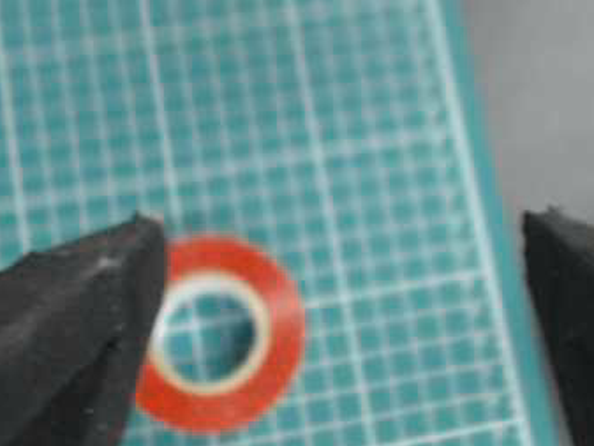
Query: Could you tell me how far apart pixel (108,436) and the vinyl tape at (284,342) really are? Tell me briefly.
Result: The direct distance between pixel (108,436) and the vinyl tape at (284,342) works out to 8.2 inches.
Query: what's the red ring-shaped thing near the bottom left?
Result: a roll of tape
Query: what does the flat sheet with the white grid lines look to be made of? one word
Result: Plastic
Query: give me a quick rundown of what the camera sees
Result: A roll of red tape with a whitish core lies on a teal cutting mat with white grid lines, next to the left gripper finger. The dark gripper fingers come in from both sides, and a plain grey surface shows past the mat's edge on the right. The view is fairly blurry.
